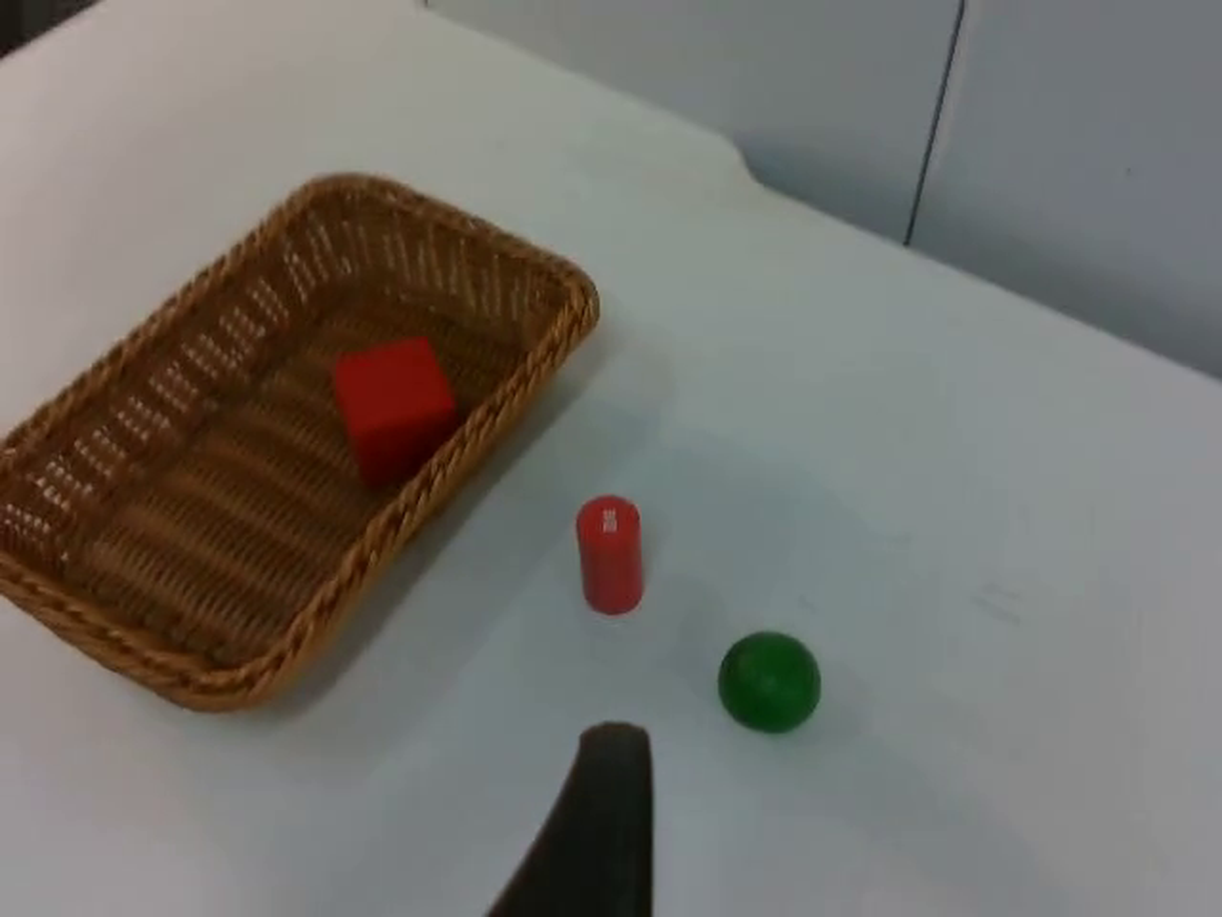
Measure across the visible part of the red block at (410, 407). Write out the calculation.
True span ≈ 5.3 cm
Opposite edges: (345, 427), (451, 395)
Apparent span = √((451 − 345)² + (427 − 395)²) = 111 px
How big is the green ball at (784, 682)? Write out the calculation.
True span ≈ 4.4 cm
Opposite edges: (718, 682), (820, 682)
Apparent span = 820 − 718 = 102 px
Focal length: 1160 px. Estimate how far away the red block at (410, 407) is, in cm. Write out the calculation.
Depth = focal length × true span / apparent span = 1160 × 5.3 / 111 = 55.4 cm
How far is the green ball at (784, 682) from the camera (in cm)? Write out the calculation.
Depth = focal length × true span / apparent span = 1160 × 4.4 / 102 = 50.0 cm
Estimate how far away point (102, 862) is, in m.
0.50
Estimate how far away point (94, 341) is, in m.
0.69
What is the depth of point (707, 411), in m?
0.65
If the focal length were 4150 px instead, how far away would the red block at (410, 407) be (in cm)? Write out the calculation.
Depth = focal length × true span / apparent span = 4150 × 5.3 / 111 = 198.2 cm
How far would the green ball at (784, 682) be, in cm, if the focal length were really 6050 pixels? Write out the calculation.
Depth = focal length × true span / apparent span = 6050 × 4.4 / 102 = 261.0 cm
